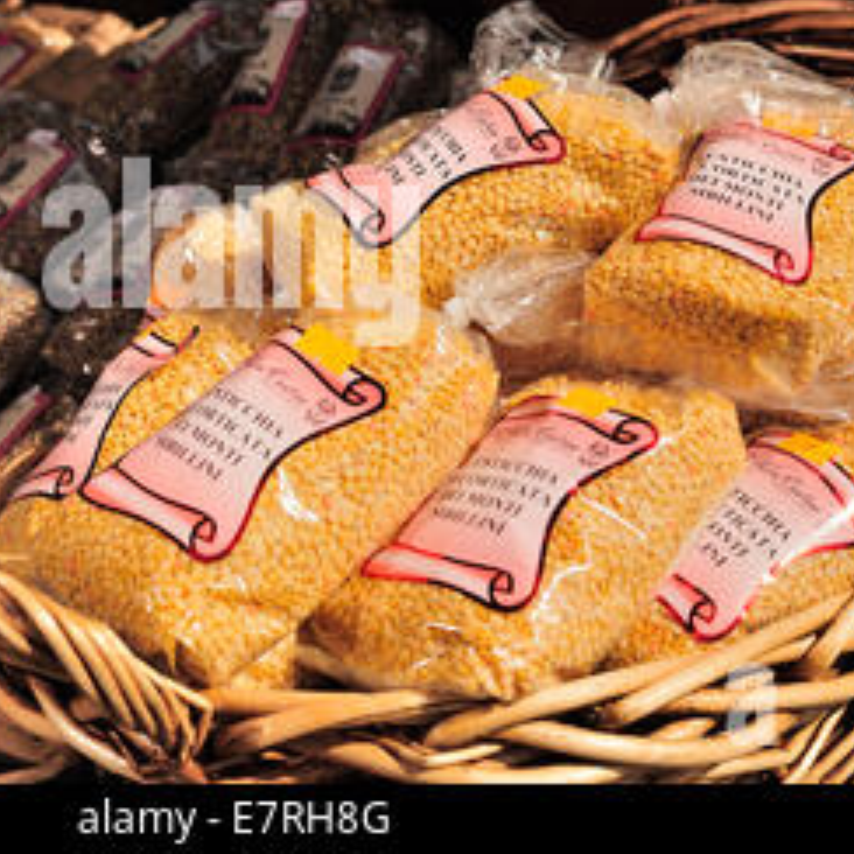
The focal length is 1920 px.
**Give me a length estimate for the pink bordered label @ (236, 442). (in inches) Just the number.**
3.5

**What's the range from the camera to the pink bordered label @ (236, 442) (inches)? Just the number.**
24.2

